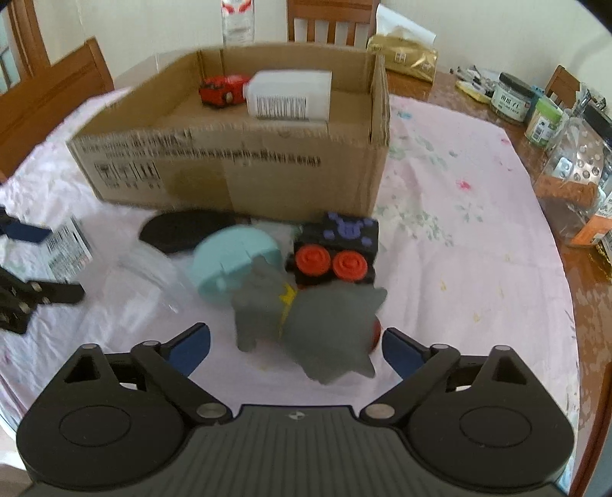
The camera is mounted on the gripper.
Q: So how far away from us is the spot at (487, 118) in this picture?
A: 34.2 centimeters
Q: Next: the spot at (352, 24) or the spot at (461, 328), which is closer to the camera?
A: the spot at (461, 328)
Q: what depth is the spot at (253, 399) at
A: 14.3 centimeters
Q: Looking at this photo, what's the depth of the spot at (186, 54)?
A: 28.2 centimeters
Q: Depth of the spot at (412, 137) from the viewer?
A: 28.0 centimeters
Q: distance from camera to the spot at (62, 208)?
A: 22.8 centimeters
